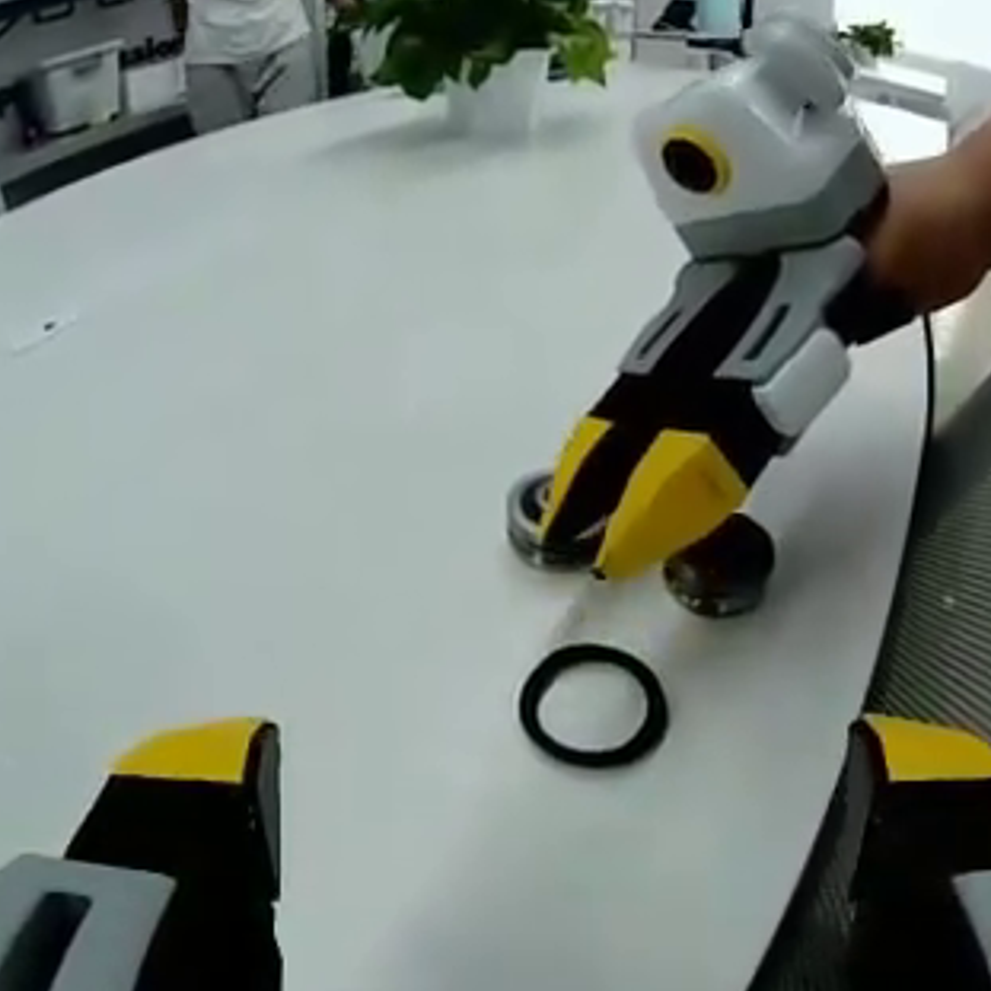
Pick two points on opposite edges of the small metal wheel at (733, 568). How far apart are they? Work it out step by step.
Physical span ≈ 4.1 cm
Edges: (683, 605), (771, 541)
Span in pixels = √((771 - 683)² + (605 - 541)²) = 109 px
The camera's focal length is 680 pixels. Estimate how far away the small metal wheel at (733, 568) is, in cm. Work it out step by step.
Distance = focal length · physical span / span in pixels = 680 · 4.1 / 109 = 25.6 cm
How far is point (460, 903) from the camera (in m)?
0.15
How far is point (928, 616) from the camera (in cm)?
27.0
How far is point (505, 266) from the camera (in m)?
0.50
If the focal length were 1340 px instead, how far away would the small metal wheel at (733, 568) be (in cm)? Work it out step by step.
Distance = focal length · physical span / span in pixels = 1340 · 4.1 / 109 = 50.4 cm
